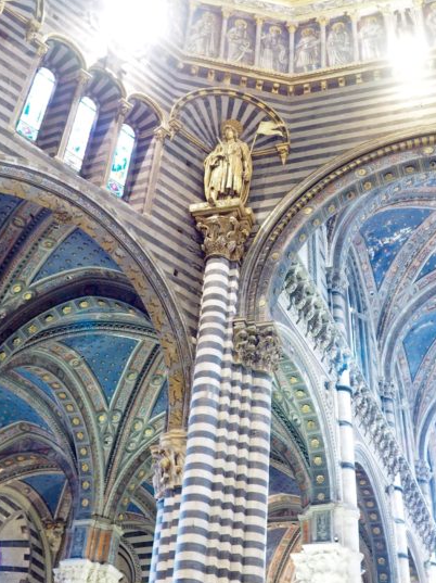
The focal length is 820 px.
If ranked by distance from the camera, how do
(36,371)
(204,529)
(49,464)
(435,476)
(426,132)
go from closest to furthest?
(204,529)
(426,132)
(36,371)
(49,464)
(435,476)

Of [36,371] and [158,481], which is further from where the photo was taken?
[36,371]

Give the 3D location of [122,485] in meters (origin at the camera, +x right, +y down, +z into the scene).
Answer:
(-2.35, 4.75, 21.18)

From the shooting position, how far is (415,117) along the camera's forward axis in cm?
1697

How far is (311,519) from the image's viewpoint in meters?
17.8

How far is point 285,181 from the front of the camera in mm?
16910

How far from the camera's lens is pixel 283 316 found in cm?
1740

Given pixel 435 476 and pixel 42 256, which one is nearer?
pixel 42 256

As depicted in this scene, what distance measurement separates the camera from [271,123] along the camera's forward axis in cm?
1769

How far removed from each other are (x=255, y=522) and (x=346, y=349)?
7.67 meters

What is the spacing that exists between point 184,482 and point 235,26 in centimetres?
1102

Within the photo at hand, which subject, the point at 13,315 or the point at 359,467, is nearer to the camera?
the point at 13,315

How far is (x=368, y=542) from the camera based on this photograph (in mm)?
22058

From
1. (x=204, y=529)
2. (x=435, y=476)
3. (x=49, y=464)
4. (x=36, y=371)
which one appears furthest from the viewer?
(x=435, y=476)

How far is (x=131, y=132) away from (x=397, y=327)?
12273 millimetres

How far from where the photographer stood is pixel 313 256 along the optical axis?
792 inches

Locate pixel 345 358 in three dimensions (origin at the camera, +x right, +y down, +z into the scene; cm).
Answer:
(304, 158, 1974)

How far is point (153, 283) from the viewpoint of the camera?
15042 mm

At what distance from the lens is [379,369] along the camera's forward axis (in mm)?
24700

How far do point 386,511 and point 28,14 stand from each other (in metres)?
15.3

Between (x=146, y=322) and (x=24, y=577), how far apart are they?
1139 cm

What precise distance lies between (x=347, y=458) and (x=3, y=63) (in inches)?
430

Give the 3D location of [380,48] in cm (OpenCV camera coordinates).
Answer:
(378, -564, 1843)
